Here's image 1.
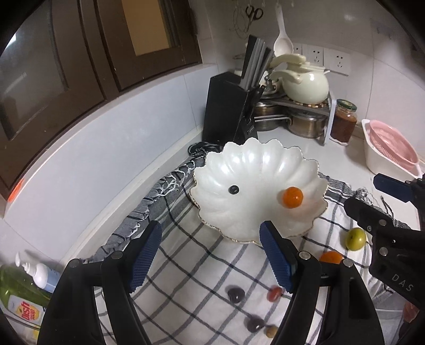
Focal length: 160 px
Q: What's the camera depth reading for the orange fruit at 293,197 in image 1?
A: 29.7 cm.
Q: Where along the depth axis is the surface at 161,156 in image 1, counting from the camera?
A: 44.6 cm.
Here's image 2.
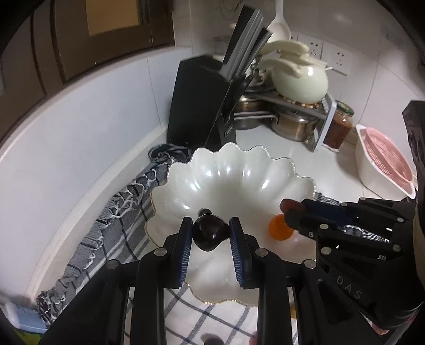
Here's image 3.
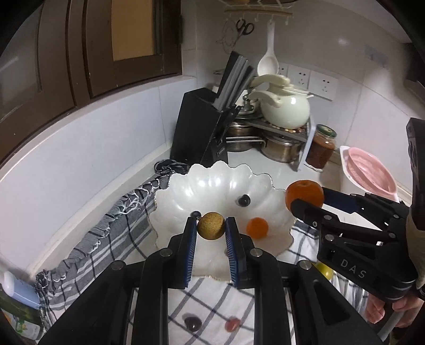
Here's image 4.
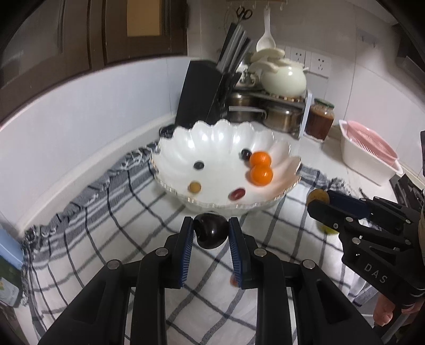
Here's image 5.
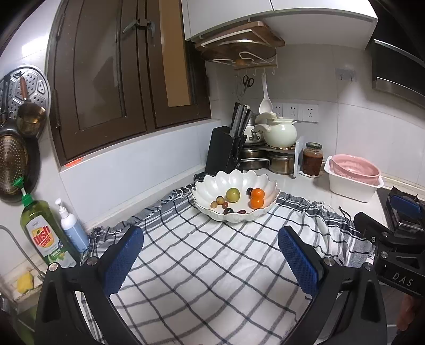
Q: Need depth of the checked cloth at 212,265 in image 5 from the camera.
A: 33.6 cm.
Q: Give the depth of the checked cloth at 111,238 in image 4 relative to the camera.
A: 22.9 cm.
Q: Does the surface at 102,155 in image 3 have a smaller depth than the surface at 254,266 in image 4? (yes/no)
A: No.
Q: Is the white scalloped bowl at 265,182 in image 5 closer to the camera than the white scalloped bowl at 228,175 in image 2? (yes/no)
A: No.
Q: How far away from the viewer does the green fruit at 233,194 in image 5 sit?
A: 52.1 cm.
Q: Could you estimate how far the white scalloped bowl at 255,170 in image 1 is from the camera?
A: 40.4 cm.
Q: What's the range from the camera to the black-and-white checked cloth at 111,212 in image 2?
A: 29.2 cm.
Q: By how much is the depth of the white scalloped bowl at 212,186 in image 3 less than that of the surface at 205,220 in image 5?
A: 9.1 cm.
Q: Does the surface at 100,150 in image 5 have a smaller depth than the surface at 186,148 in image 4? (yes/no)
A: No.
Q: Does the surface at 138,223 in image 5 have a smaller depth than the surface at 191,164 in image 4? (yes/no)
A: No.
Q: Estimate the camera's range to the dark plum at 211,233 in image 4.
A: 11.2 cm.
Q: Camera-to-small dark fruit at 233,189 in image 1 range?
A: 36.4 cm.
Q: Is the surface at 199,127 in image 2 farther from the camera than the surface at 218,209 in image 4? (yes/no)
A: Yes.
